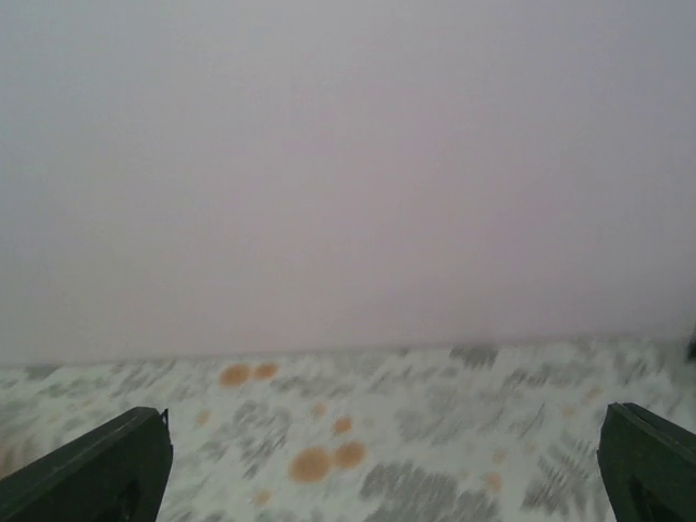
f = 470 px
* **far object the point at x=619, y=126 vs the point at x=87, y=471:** The point at x=619, y=126
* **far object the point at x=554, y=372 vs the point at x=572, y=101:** The point at x=554, y=372
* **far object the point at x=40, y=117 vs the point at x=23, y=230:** The point at x=23, y=230
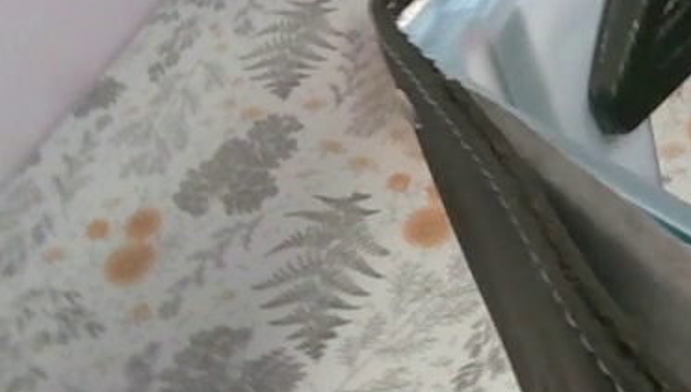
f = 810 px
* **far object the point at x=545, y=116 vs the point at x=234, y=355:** The point at x=234, y=355
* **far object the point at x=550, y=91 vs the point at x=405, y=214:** The point at x=405, y=214
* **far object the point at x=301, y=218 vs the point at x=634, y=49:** The point at x=301, y=218
